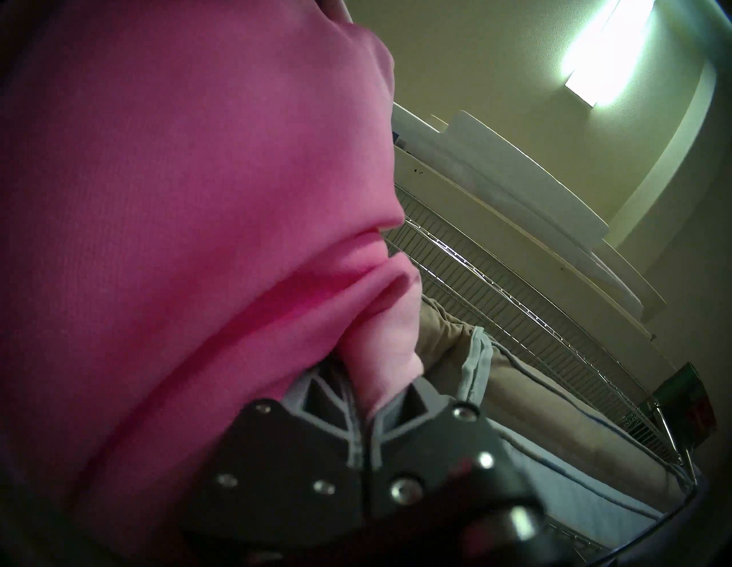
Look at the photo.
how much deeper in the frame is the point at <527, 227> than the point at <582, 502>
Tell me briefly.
50.3 cm farther.
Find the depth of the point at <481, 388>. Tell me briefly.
Maybe 21.2 cm.
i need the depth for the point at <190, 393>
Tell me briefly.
Roughly 7.5 cm.
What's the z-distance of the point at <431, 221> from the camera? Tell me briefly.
Approximately 70.2 cm.
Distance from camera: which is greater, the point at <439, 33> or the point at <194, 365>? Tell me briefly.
The point at <439, 33>.
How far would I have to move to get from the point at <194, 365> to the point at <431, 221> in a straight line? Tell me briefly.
The distance is about 68.6 cm.
